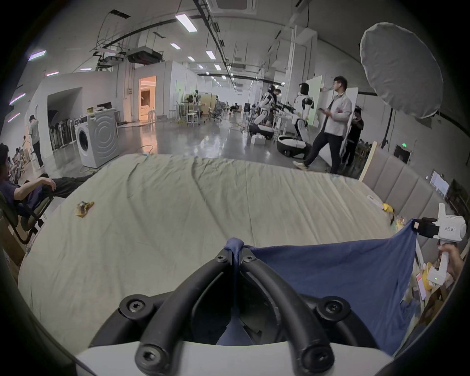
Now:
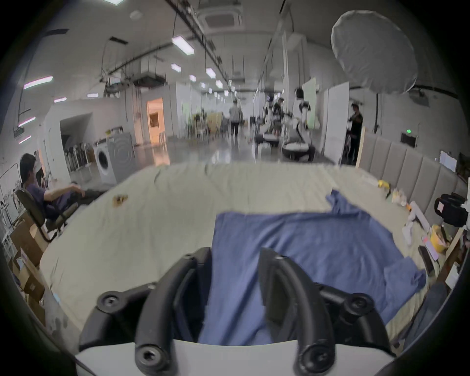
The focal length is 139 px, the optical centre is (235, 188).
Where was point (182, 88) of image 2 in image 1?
[179, 67]
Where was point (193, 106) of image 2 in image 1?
[188, 86]
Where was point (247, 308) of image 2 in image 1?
out of view
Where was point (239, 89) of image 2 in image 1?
[238, 75]
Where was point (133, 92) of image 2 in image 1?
[126, 68]
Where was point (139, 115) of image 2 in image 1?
[130, 92]
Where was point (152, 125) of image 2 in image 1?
[142, 103]
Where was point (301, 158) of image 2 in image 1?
[297, 155]
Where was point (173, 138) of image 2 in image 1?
[163, 117]
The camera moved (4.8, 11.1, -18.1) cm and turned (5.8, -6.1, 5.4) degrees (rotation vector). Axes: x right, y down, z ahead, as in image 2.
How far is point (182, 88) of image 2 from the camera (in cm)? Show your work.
Same point in image 1: (179, 67)
Lens distortion: too large to triangulate
Depth by eye ≈ 555.7 cm
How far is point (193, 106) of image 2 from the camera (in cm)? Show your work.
Same point in image 1: (188, 86)
Lens distortion: too large to triangulate
Depth by eye ≈ 621.5 cm
